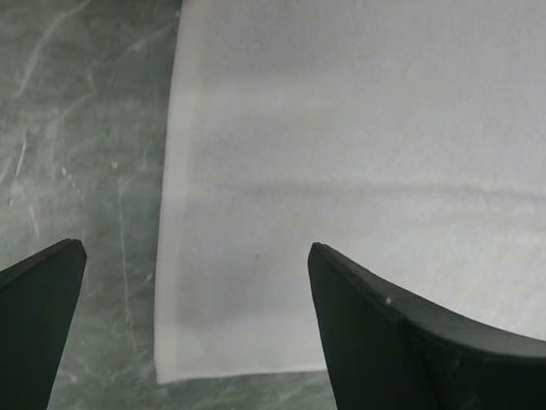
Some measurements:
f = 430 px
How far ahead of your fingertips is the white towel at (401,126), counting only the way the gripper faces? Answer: about 116 mm
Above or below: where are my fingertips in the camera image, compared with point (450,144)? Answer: below
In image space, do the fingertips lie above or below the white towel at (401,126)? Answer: below
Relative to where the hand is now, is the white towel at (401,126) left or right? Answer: right
